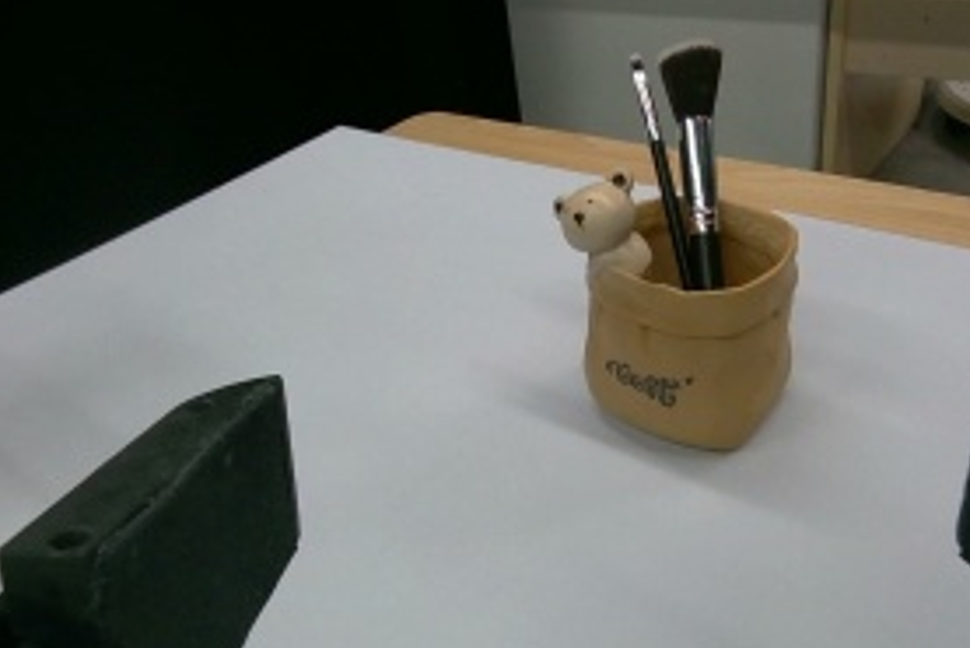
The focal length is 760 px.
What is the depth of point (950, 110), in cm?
179.7
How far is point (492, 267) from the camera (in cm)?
44.2
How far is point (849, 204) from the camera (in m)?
0.480
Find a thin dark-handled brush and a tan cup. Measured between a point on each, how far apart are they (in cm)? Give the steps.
Thin dark-handled brush: at (691, 57), depth ≈ 29.3 cm
Tan cup: at (688, 348), depth ≈ 27.0 cm
Offset in the image plane ≈ 11.3 cm
Depth offset = 29.3 - 27.0 = 2.3 cm
Total distance = √(offset in the image plane² + depth offset²) = √(11.3² + 2.3²) = 11.5 cm
